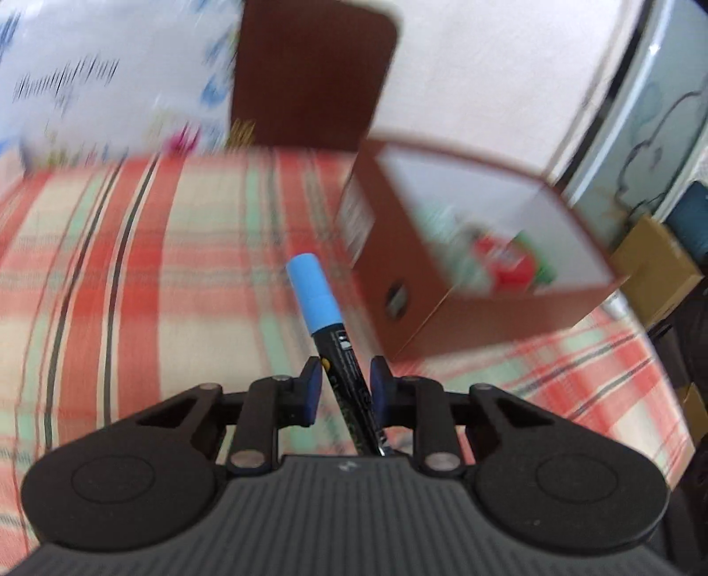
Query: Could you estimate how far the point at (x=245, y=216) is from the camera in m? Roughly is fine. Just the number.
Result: 0.33
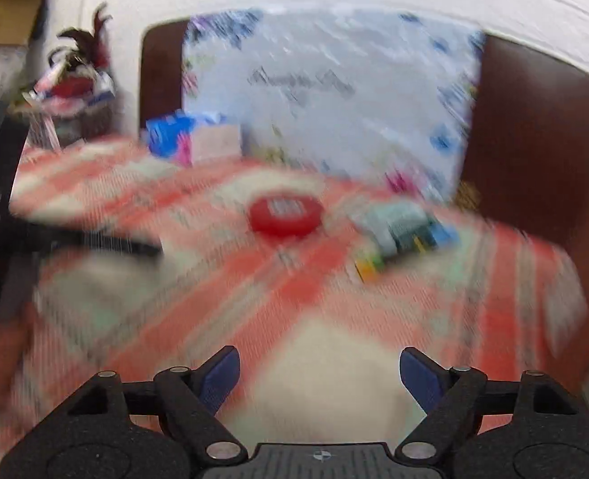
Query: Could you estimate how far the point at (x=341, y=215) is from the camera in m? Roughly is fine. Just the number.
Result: 0.34
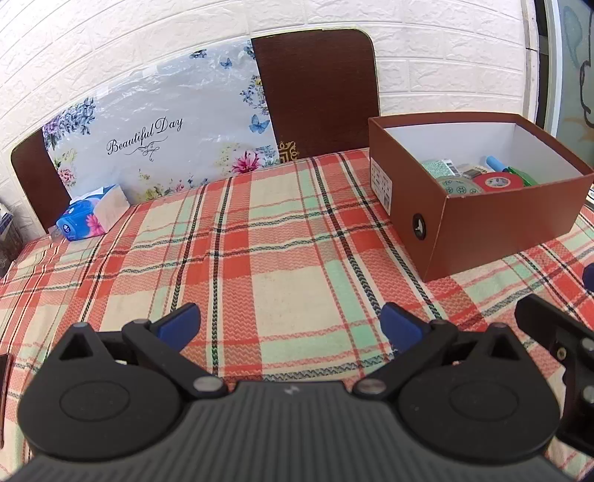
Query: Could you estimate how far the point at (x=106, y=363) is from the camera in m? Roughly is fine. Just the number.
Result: 0.06
